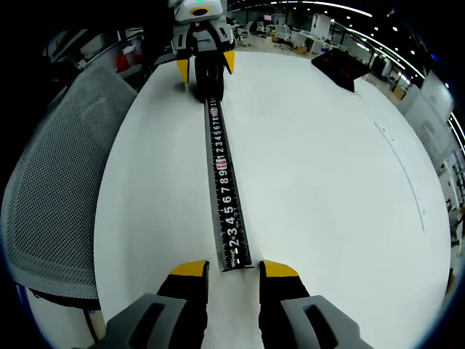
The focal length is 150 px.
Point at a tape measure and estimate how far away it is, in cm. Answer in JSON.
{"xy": [227, 212], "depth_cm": 14.1}
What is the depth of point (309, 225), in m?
0.14
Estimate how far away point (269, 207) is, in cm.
15.1
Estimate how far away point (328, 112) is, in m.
0.23
